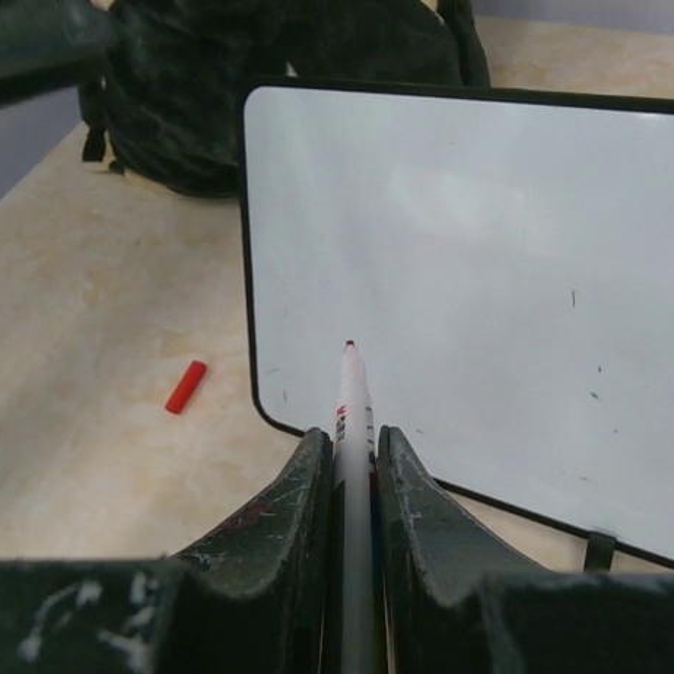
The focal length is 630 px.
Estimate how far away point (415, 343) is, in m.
0.33
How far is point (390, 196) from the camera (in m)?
0.31
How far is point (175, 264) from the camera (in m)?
0.55
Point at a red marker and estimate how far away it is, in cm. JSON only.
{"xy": [197, 368], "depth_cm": 46.7}
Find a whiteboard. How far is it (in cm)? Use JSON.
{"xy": [593, 263], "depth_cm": 27.2}
